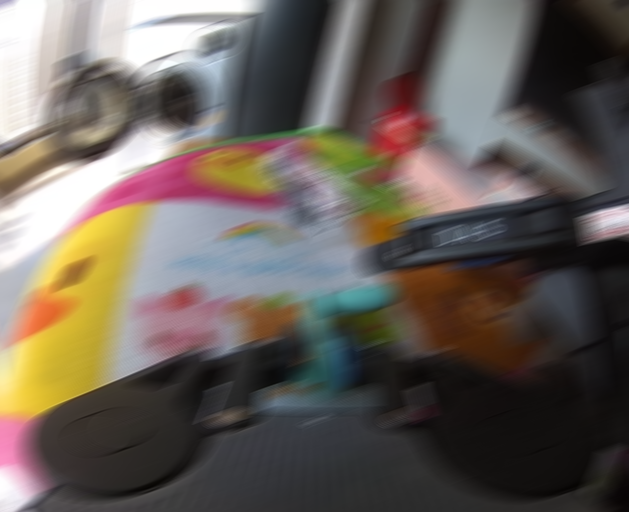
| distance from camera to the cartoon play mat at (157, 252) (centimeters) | 18.8 |
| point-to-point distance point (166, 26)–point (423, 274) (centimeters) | 149.1 |
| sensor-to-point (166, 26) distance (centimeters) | 90.2 |
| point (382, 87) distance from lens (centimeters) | 125.6 |
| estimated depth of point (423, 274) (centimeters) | 25.0 |
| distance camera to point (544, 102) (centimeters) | 126.9 |
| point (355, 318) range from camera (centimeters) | 19.1 |
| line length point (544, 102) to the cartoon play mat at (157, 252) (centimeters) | 219.3 |
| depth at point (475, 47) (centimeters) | 115.2 |
